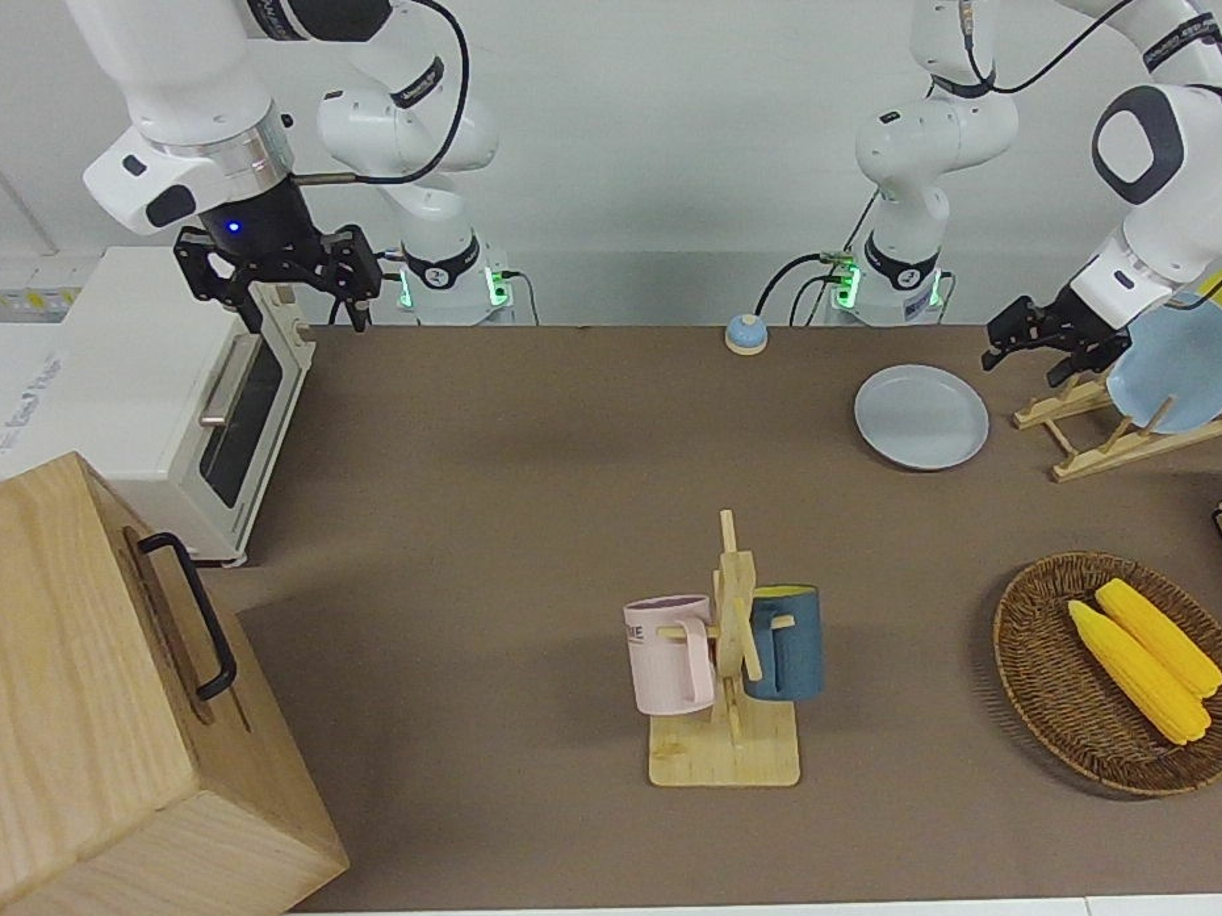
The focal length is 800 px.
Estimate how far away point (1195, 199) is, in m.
0.714
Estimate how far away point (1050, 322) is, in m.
0.876
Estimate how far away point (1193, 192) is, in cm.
71.3
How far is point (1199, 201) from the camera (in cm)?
71.2
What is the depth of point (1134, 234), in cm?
76.9
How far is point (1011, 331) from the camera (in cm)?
89.1
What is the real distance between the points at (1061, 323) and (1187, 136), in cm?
21.4
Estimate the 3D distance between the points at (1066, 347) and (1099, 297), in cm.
14.6
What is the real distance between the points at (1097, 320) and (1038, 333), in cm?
7.1
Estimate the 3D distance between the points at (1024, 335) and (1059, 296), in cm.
5.7
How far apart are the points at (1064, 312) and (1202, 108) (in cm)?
21.6
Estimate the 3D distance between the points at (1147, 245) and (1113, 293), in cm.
5.3
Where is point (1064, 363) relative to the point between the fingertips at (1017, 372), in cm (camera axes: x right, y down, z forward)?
5.2, -1.0, -1.1
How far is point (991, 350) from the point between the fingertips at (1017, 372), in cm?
6.1
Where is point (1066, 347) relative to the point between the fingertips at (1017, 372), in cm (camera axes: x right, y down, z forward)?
3.0, -2.1, -6.0
